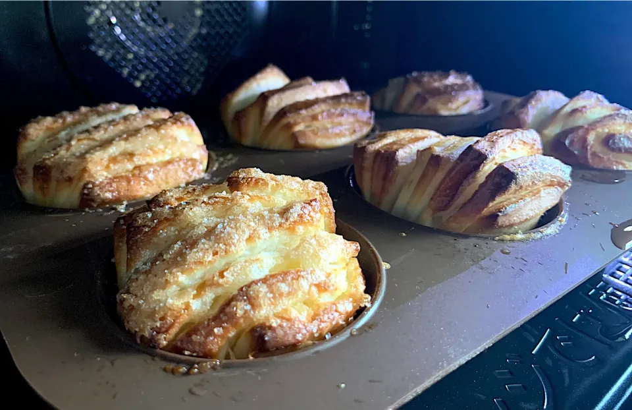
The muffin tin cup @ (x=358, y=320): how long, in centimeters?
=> 7.4 centimeters
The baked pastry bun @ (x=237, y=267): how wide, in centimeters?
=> 6.0 centimeters
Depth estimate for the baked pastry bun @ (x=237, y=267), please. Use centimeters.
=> 18.7 centimeters
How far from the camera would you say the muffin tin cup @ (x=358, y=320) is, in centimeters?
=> 19.1 centimeters
